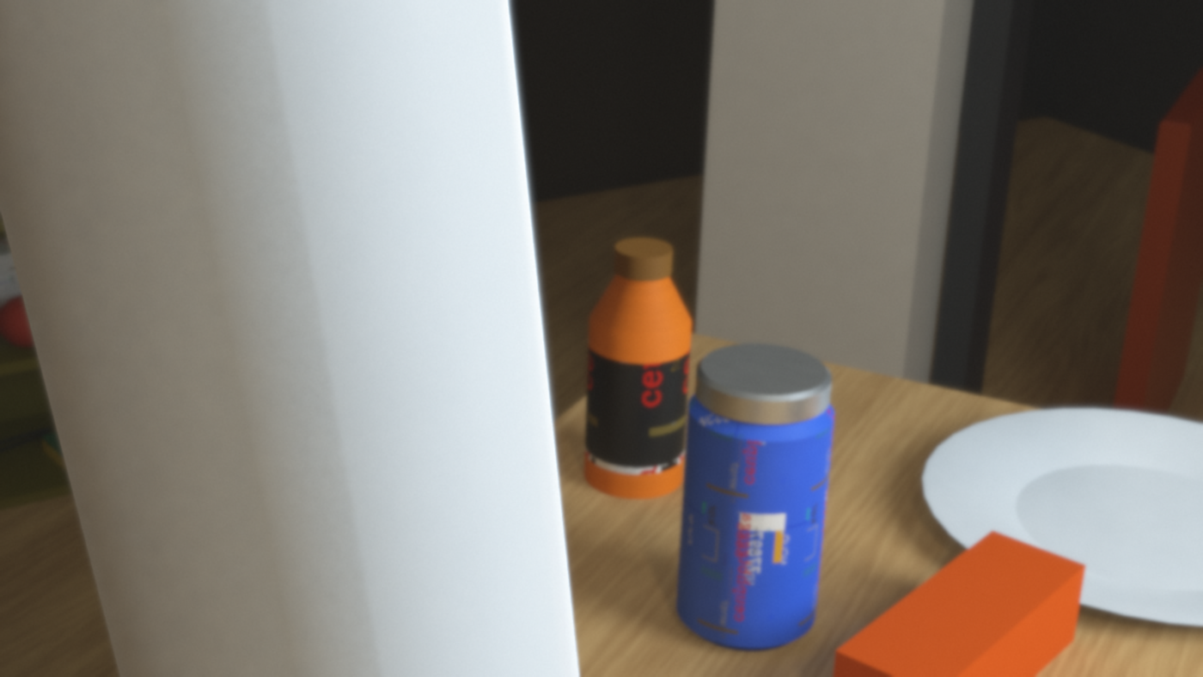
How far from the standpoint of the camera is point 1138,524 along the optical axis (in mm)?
934

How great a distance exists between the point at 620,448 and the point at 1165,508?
293 millimetres

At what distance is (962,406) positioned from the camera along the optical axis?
1.070 meters

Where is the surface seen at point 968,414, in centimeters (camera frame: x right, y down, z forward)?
(21.9, 4.5, 106.0)

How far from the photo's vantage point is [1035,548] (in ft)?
2.728

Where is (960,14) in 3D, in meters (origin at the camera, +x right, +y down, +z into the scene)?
(0.495, -0.448, 2.458)

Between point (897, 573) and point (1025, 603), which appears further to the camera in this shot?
point (897, 573)

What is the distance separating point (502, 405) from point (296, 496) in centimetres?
3.5

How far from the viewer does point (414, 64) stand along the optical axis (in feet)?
0.772

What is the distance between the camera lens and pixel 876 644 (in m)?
0.751

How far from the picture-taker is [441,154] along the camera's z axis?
24.4 centimetres

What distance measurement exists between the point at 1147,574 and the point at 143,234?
74.3 centimetres

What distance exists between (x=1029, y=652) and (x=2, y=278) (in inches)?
86.37

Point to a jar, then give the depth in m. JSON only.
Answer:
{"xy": [754, 496], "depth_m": 0.779}

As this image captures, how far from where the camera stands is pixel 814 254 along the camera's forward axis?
2.580 meters

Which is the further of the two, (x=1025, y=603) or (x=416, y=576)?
(x=1025, y=603)

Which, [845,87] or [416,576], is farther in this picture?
[845,87]

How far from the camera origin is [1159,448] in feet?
3.297
